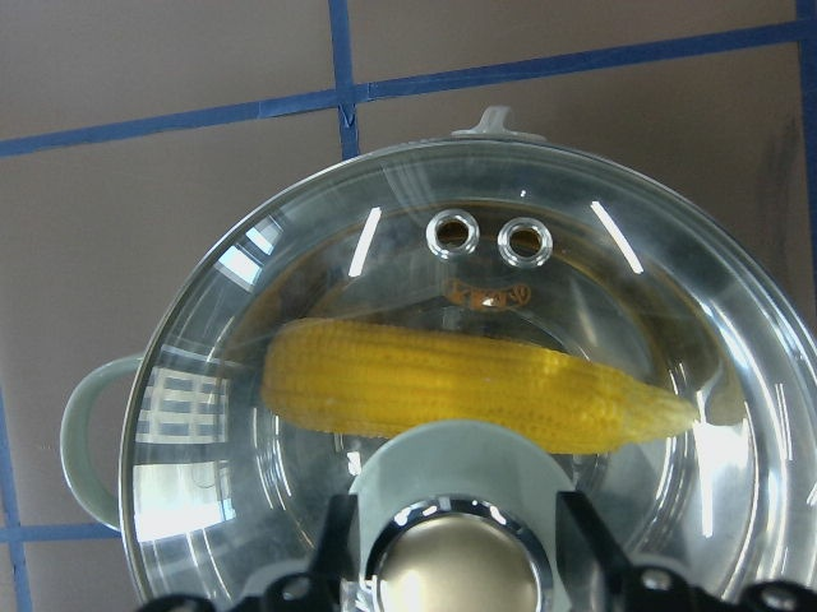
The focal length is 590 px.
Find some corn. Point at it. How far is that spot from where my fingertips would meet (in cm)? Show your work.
Where the fingertips would meet: at (456, 523), depth ~ 16.0 cm
Corn: at (341, 376), depth ~ 23.8 cm
Ahead = object depth - fingertip depth = 23.8 - 16.0 = 7.8 cm
Right of the fingertips ~ -4.1 cm
Down from the fingertips ~ -3.0 cm
Distance = sqrt(ahead**2 + right**2 + down**2) = sqrt(7.8**2 + (-4.1)**2 + (-3.0)**2) = 9.3 cm
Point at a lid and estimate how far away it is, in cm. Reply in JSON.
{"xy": [517, 241], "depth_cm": 22.3}
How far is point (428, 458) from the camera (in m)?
0.155
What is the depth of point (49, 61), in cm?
34.7
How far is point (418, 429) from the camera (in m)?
0.166
